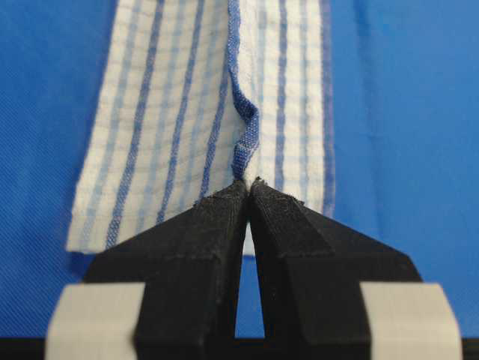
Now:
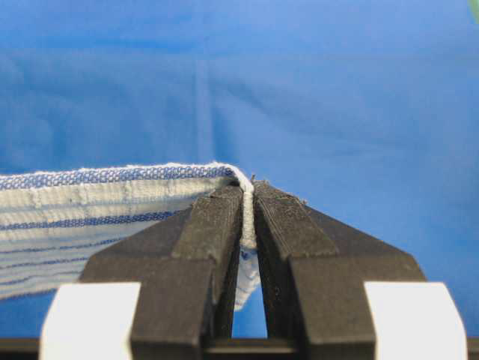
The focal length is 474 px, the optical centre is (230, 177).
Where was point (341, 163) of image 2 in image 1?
out of view
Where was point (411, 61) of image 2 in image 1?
out of view
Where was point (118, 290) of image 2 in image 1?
on the gripper
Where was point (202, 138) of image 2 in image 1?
out of view
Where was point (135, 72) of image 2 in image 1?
out of view
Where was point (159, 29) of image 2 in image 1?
out of view
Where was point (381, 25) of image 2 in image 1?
out of view
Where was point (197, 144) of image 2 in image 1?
out of view
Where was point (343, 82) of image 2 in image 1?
out of view
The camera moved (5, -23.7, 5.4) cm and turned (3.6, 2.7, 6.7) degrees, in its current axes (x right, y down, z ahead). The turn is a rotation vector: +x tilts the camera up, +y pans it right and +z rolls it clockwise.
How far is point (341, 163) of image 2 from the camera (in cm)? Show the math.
In image 1: out of view, so can't triangulate
Estimated depth ≈ 34.9 cm
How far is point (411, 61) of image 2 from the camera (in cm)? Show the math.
In image 1: out of view, so can't triangulate
Estimated depth ≈ 39.7 cm
